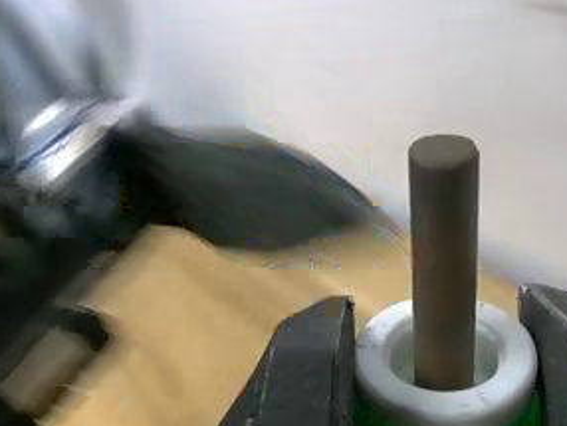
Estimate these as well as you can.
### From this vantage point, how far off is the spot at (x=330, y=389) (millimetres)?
75 millimetres

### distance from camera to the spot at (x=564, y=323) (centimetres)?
8.2 centimetres

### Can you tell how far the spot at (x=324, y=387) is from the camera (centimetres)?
7.5 centimetres

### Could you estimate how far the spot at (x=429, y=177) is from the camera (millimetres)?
76 millimetres

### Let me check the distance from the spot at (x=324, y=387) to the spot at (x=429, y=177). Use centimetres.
2.3 centimetres

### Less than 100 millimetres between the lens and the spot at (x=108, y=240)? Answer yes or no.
no

